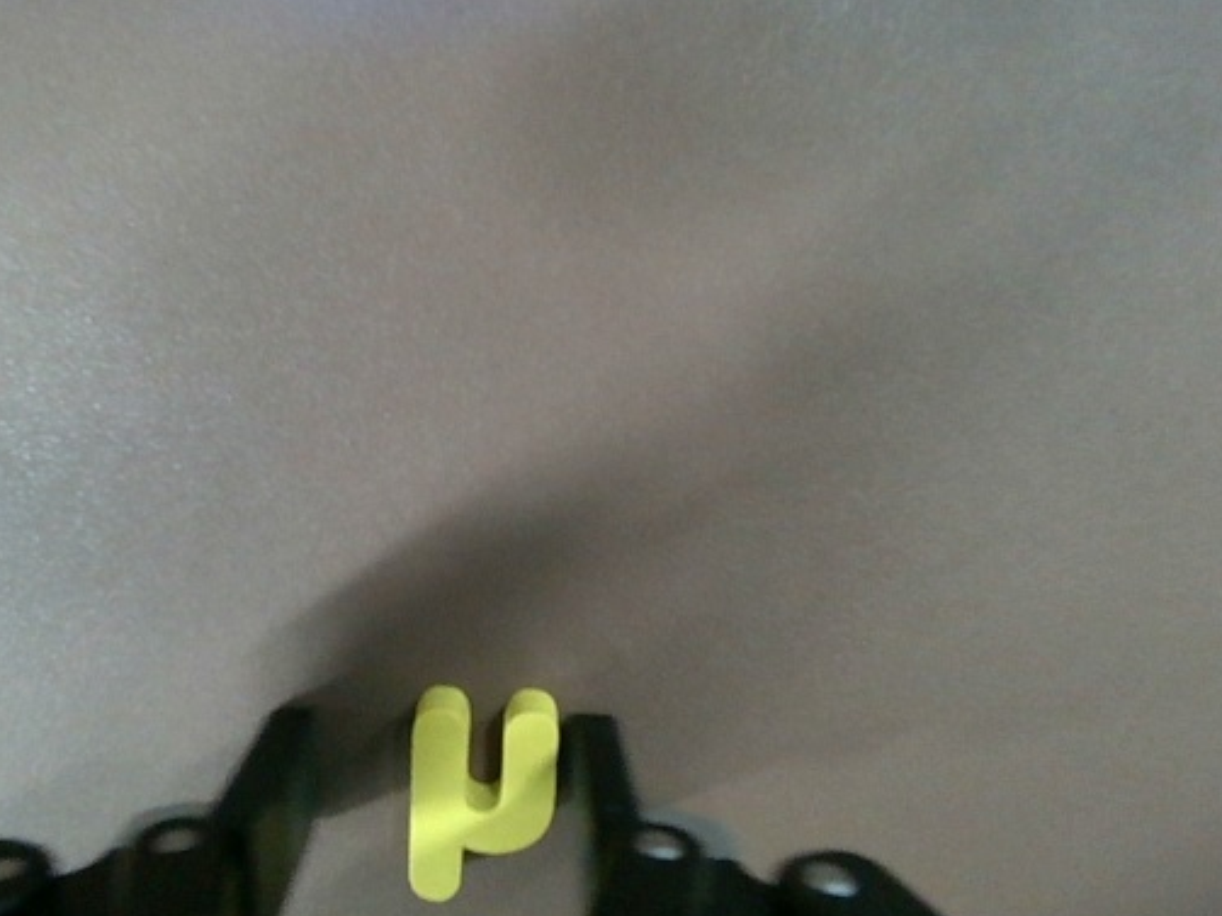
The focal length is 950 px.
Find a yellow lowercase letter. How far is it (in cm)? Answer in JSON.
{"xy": [482, 788], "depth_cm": 15.2}
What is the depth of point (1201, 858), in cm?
15.7
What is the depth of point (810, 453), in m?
0.14
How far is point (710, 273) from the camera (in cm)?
14.0
